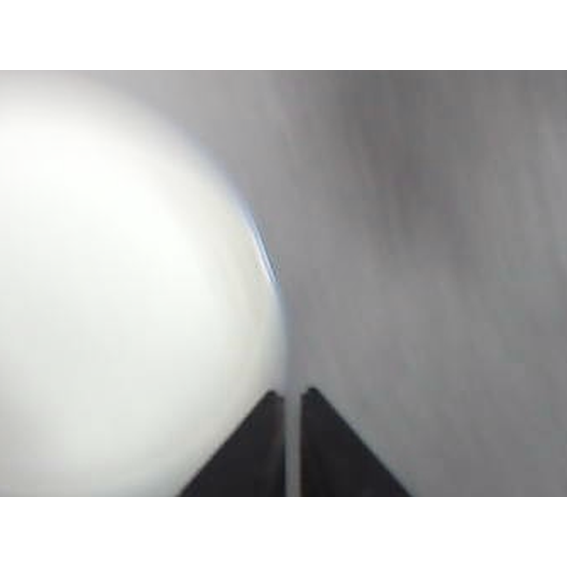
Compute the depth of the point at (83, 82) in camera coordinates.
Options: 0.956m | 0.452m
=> 0.452m
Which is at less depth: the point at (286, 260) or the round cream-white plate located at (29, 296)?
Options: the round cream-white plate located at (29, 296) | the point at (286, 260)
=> the round cream-white plate located at (29, 296)
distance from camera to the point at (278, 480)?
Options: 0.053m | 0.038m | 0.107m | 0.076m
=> 0.107m
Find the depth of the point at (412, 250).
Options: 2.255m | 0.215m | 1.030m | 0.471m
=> 0.471m
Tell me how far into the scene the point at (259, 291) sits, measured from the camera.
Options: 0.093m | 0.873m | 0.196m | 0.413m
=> 0.413m
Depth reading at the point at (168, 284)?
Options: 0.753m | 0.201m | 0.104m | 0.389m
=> 0.389m
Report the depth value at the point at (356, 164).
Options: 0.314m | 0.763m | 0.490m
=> 0.490m
